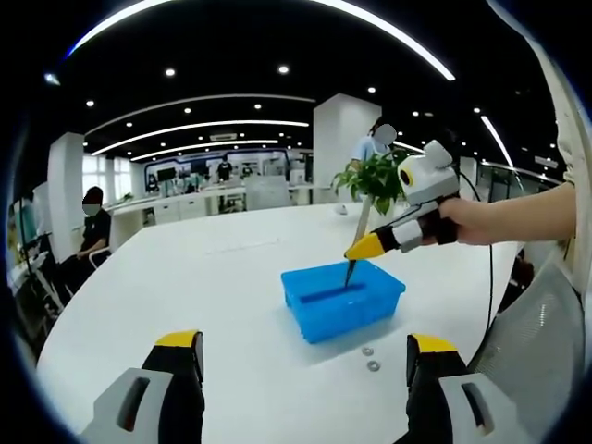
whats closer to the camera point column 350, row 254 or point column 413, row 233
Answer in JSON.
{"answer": "point column 413, row 233"}
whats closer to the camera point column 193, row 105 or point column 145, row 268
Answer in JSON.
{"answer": "point column 145, row 268"}
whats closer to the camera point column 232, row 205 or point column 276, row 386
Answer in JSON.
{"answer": "point column 276, row 386"}
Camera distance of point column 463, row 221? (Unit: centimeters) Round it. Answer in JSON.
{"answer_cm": 18}
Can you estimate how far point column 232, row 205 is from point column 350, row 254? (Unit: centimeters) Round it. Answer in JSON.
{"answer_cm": 444}
